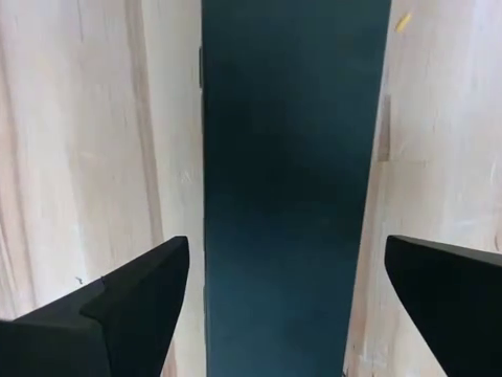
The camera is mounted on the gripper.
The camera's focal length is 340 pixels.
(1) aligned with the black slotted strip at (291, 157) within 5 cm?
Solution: yes
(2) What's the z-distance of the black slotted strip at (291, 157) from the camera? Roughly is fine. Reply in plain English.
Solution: Approximately 10 cm.
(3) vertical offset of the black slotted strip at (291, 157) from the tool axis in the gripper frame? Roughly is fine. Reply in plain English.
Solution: The gripper should go 3 cm up.
